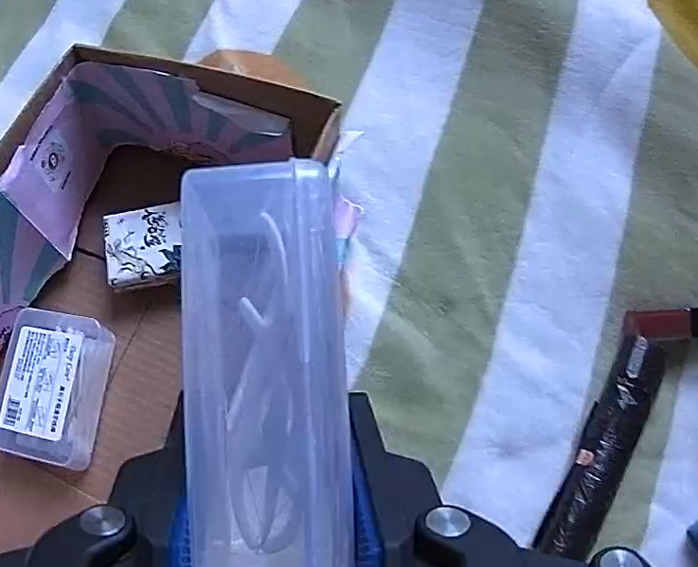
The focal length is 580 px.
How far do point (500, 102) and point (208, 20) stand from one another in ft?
0.754

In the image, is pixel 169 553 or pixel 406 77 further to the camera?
pixel 406 77

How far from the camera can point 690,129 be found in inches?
14.30

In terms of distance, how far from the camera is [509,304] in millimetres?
356

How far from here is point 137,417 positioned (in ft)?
1.042

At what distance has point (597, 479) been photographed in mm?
307

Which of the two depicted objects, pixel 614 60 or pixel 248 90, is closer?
pixel 248 90

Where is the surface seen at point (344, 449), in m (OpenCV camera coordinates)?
(0.000, 0.026, 0.087)

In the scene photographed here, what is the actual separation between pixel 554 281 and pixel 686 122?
163 mm

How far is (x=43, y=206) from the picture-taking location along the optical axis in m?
0.303

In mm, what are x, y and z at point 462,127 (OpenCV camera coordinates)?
(81, -108, 391)

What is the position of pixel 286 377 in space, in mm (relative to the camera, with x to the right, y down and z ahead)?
(-9, 14, 87)

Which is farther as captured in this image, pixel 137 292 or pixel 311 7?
pixel 311 7

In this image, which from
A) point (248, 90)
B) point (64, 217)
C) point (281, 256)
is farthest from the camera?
point (64, 217)

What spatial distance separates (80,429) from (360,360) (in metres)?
0.166

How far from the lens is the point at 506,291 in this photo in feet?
1.179

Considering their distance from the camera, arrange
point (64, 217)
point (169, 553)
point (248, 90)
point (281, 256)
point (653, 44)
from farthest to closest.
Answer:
point (653, 44) → point (64, 217) → point (248, 90) → point (281, 256) → point (169, 553)

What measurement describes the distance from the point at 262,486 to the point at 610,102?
396mm

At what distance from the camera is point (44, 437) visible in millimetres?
277

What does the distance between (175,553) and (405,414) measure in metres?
0.268

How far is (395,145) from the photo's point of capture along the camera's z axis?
15.25 inches

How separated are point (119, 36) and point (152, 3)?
3.9 cm

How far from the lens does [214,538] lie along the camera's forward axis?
0.083m
